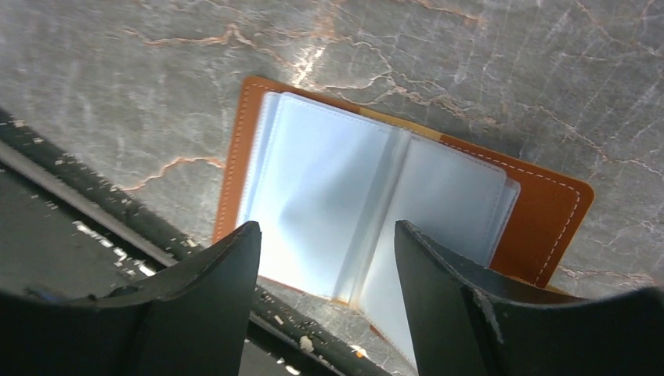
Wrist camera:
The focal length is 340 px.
> How far does the arm still need to advance before the fingertips are even with the leather cover @ (554, 201) in mm? Number only.
5
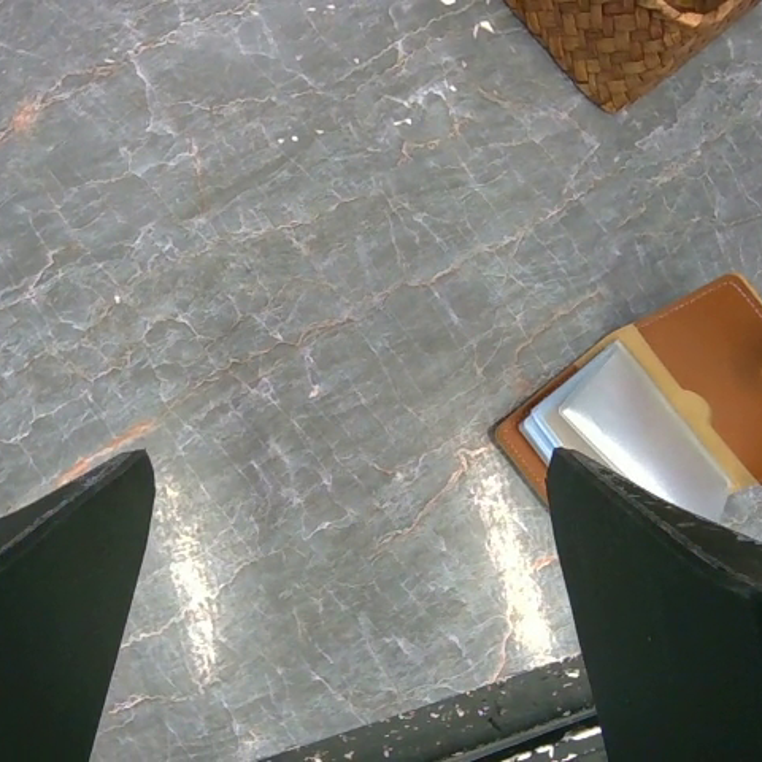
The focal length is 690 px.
> How far does the arm still need to advance before the fingertips are even with the woven basket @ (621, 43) in mm? Number only.
254
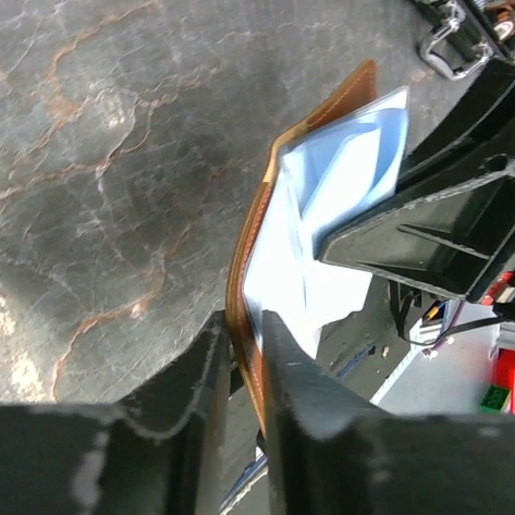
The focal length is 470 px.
> How far does the arm still need to advance before the fingertips are even with the leather cover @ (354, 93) in mm? Number only.
103
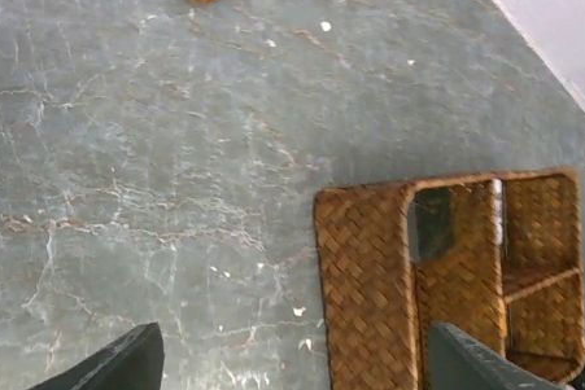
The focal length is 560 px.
> How far does the arm still need to advance before the fingertips are even with the woven basket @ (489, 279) in mm? Number only.
178
